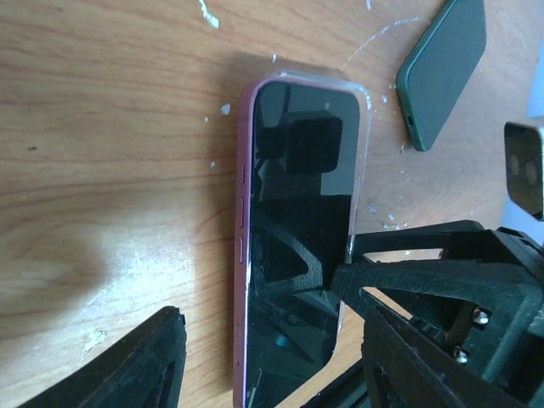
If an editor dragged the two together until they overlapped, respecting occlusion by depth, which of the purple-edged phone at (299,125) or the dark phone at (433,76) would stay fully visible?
the purple-edged phone
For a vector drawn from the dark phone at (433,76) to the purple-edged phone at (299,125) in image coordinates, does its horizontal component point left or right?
left
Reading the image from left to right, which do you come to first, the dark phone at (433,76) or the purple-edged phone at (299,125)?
the purple-edged phone
